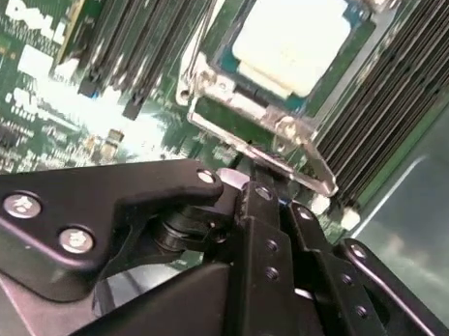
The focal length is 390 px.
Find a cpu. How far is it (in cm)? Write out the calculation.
Pixel: (291, 31)
Endpoints: (253, 9), (332, 59)
Size in the image = sqrt((332 - 253)**2 + (59 - 9)**2) = 93 px
Actual size ~ 4.3 cm
Distance from the camera = focal length * actual size / size in the image = 390 * 4.3 / 93 = 18.0 cm
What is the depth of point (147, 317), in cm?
6.8
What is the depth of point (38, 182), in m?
0.079
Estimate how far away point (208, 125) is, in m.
0.196
